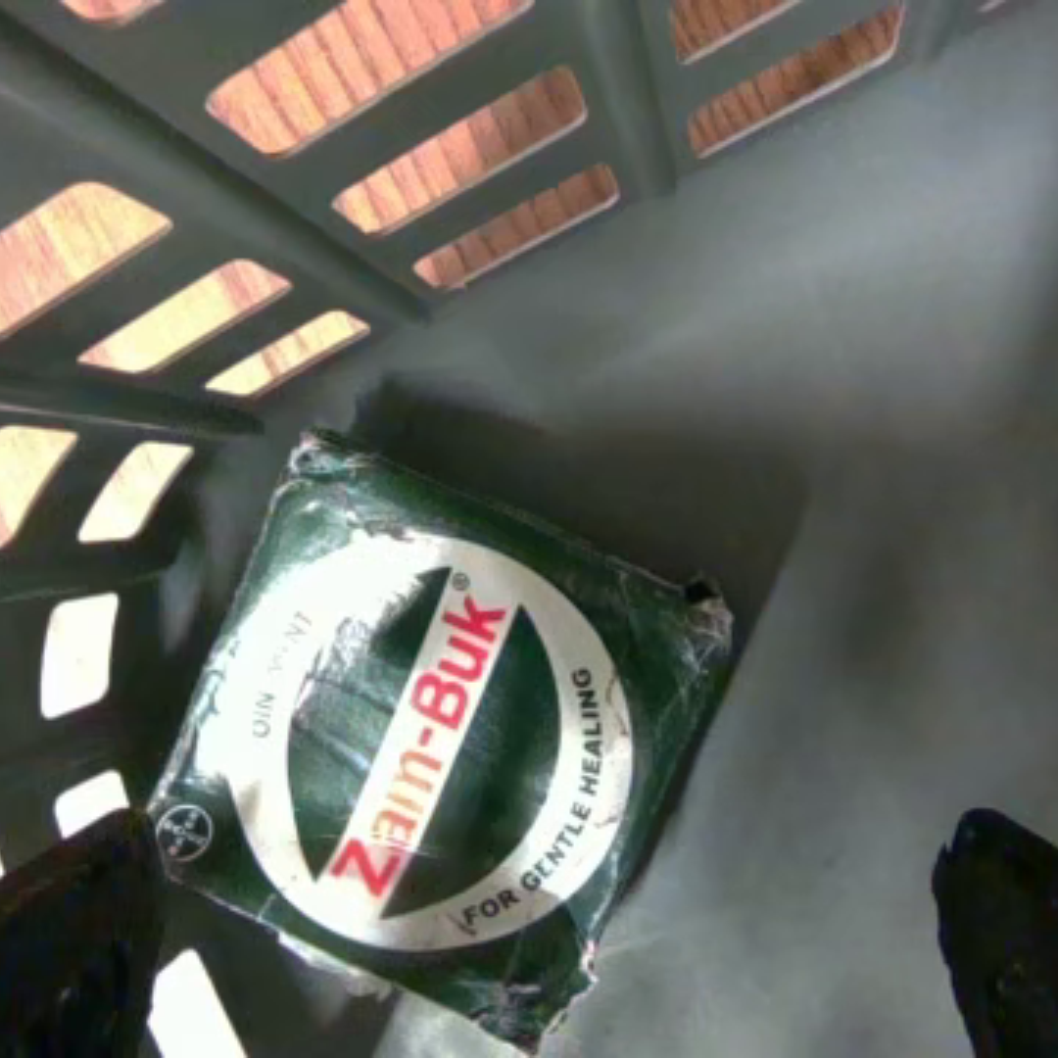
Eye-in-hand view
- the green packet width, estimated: 0.07 meters.
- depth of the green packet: 0.13 meters.
